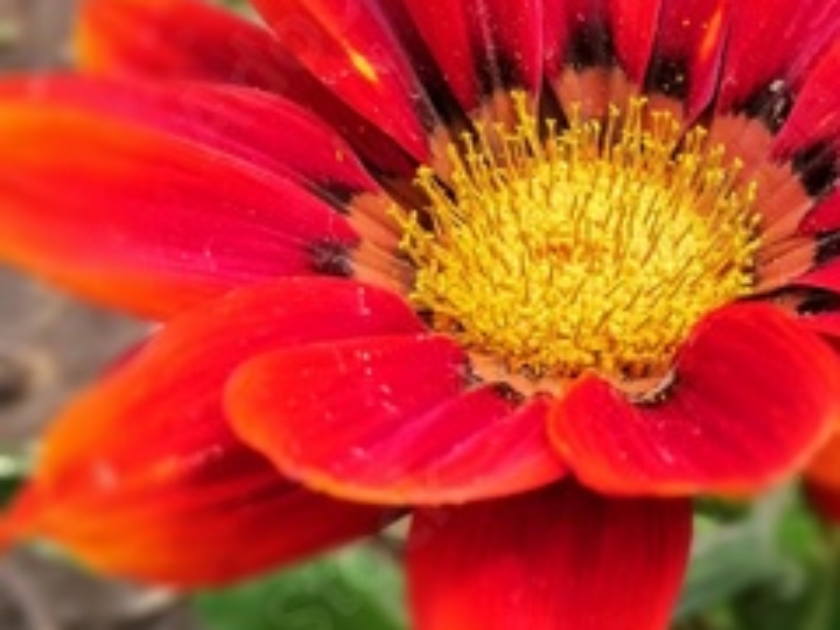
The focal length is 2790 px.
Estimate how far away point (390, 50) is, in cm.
16.9
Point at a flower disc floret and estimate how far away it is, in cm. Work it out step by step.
Location: (582, 243)
Edge pixels: (414, 267), (757, 218)
Size in pixels = √((757 − 414)² + (267 − 218)²) = 346 px
Physical size ≈ 2.2 cm
Distance = focal length × physical size / size in pixels = 2790 × 2.2 / 346 = 17.7 cm
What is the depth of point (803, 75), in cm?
17.0
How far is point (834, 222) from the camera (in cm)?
17.0
